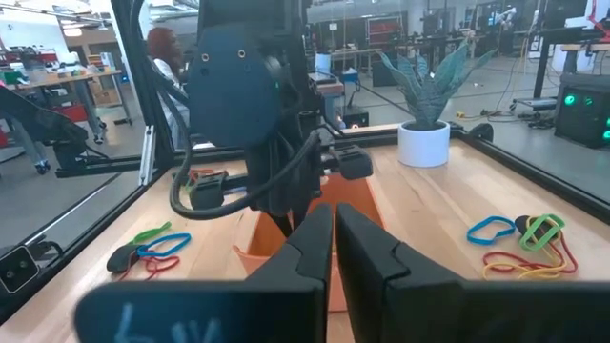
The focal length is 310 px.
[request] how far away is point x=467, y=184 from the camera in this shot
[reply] 52.4 cm, roughly.
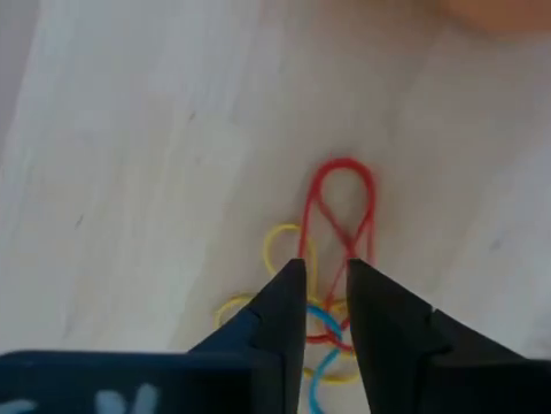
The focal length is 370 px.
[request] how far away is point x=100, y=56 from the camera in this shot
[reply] 14.2 cm, roughly.
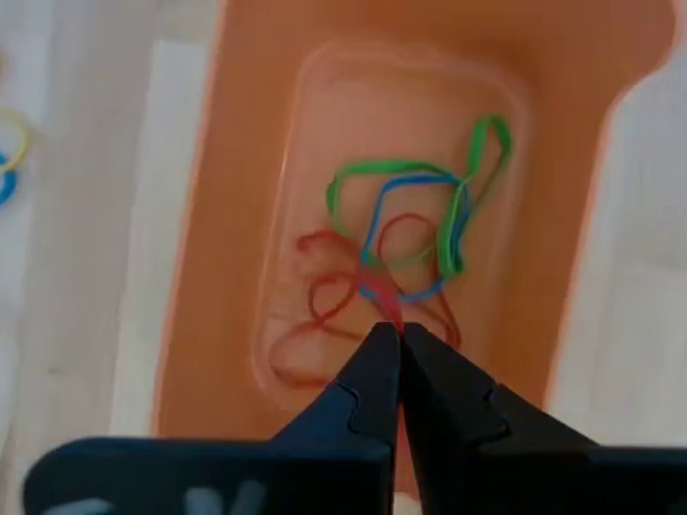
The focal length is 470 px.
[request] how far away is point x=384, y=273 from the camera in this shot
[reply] 22.0 cm, roughly.
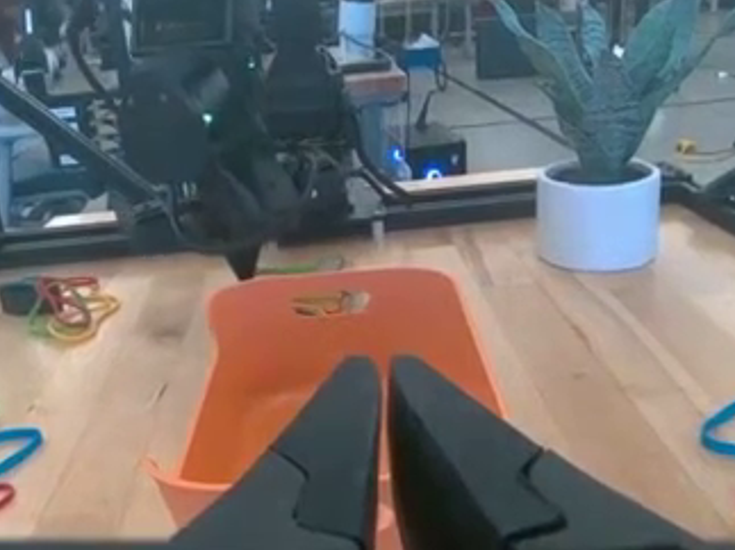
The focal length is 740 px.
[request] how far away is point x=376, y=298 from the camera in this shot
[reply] 44.6 cm, roughly.
